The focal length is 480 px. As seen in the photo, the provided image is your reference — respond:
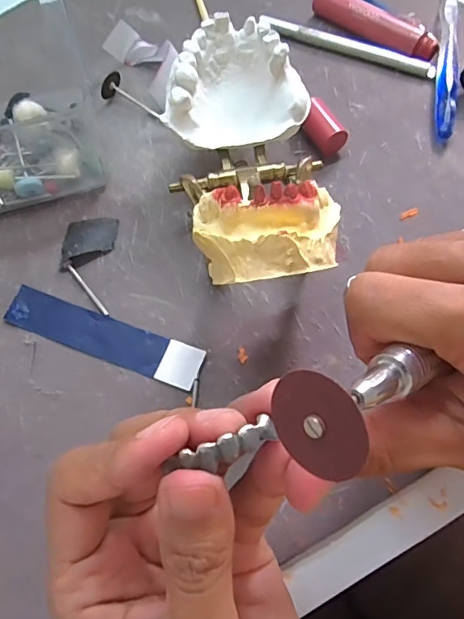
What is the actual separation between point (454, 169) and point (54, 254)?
228 millimetres

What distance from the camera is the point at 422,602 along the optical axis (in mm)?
384

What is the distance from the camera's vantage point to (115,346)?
233 millimetres

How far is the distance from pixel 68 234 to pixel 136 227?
3.7cm

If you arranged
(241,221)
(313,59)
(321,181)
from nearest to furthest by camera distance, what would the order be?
(241,221) < (321,181) < (313,59)

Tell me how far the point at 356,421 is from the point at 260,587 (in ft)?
0.33

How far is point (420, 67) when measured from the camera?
294 millimetres

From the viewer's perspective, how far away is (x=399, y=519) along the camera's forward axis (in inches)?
7.96

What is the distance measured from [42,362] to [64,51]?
0.21 metres

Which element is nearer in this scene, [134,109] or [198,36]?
[198,36]

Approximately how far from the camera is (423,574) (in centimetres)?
38.7

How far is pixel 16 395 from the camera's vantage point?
226 millimetres

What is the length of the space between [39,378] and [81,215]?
94mm

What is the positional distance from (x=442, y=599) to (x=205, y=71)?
41.6 centimetres

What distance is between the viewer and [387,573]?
0.40 metres

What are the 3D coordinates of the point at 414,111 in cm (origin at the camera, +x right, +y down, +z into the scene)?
(11.1, -12.0, 28.8)

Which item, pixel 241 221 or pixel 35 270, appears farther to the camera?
pixel 35 270

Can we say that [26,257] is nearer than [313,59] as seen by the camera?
Yes

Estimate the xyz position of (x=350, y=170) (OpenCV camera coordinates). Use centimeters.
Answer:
(6.8, -7.9, 27.1)

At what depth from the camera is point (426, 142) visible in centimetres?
27.7

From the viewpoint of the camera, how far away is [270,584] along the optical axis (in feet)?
0.55

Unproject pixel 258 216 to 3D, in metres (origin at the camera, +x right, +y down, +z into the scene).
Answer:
(0.010, -0.034, 0.173)

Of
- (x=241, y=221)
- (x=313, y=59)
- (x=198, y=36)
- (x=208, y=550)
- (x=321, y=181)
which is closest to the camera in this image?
(x=208, y=550)
